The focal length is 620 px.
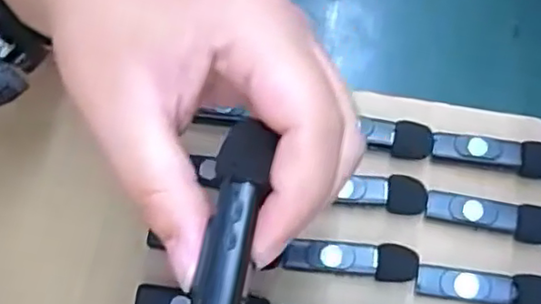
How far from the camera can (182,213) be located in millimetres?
173

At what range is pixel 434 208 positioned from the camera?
308mm

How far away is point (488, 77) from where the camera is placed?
34.1 cm

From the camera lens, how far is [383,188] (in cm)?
30.8

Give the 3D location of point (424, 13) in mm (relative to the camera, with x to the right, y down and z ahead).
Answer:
(91, -82, 363)

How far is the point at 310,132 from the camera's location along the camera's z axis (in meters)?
0.163

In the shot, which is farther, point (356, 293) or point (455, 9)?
point (455, 9)

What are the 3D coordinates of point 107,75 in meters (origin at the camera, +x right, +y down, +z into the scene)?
(-0.047, -0.022, 0.182)

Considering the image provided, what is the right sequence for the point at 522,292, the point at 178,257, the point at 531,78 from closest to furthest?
the point at 178,257
the point at 522,292
the point at 531,78

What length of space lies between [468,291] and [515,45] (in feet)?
0.483

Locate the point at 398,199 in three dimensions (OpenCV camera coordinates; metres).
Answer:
(0.064, 0.024, 0.308)

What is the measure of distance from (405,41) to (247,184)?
0.706 ft

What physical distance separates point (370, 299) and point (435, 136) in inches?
3.54

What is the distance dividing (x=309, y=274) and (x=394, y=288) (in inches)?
1.66

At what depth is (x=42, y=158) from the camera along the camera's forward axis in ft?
1.096

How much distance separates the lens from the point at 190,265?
17.3 cm

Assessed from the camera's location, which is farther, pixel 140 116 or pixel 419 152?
pixel 419 152

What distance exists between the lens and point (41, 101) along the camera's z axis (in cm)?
33.4

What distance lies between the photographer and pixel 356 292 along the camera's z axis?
304 millimetres

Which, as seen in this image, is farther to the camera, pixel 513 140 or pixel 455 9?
pixel 455 9

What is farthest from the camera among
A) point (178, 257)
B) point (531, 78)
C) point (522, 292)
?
point (531, 78)

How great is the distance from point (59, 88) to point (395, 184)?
7.24 inches

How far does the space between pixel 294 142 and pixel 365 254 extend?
15.2 centimetres
